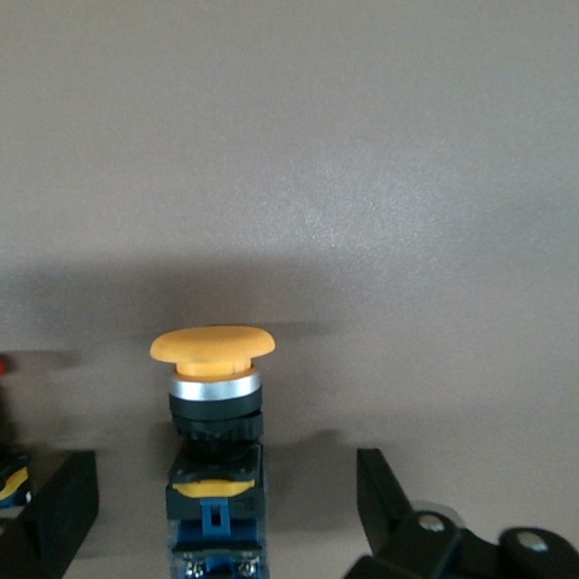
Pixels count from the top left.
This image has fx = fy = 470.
how far do my fingers have to go to hit the yellow button at (212, 362), each way
Left 0cm; up 4cm; back 1cm.
